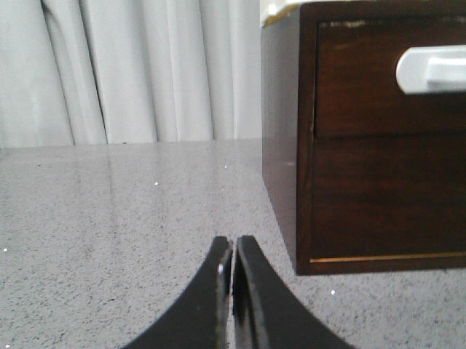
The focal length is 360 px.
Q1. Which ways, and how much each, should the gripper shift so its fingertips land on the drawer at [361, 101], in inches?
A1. 3.8 right, 0.8 up and 6.4 forward

